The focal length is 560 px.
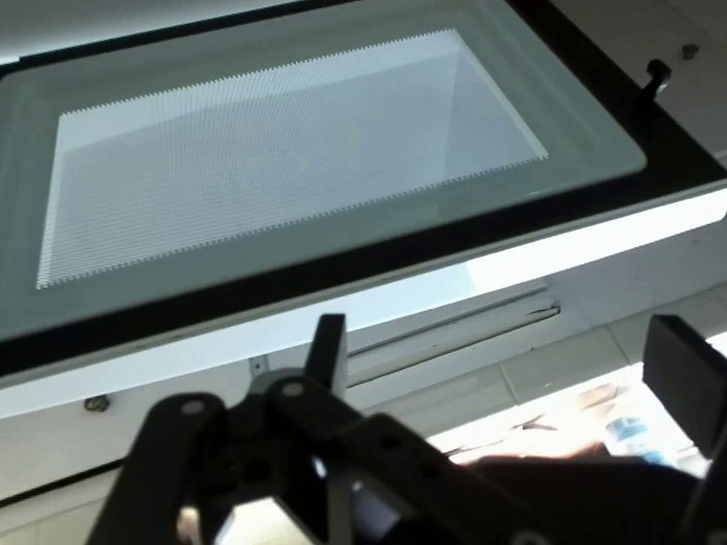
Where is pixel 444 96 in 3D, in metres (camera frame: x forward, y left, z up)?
(0.356, -0.052, 0.113)

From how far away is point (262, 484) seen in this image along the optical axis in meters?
0.12

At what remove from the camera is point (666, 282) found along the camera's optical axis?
755 millimetres

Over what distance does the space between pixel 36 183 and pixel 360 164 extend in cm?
18.9

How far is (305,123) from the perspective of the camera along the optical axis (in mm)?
352

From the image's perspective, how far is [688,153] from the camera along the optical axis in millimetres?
294

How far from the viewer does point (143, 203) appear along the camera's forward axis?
31.9 cm

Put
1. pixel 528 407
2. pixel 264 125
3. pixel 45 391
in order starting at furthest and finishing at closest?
pixel 528 407 > pixel 264 125 > pixel 45 391

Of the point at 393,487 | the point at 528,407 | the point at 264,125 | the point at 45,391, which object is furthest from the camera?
the point at 528,407

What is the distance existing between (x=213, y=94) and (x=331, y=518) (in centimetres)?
33.9

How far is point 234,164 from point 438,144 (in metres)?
0.12

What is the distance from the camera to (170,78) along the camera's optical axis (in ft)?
1.30

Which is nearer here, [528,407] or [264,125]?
[264,125]

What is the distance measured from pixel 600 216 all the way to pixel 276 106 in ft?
0.70

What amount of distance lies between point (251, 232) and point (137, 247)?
0.06 metres

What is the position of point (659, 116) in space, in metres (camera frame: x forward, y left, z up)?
(0.312, -0.170, 0.089)

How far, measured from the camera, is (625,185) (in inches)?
11.22

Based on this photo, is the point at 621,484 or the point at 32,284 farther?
the point at 32,284

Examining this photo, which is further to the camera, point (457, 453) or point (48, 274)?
point (457, 453)

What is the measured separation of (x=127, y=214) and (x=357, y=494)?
26.2 centimetres

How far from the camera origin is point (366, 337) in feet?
2.58

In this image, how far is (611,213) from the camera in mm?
275

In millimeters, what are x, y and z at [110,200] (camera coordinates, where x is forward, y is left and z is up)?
(322, 143, 41)
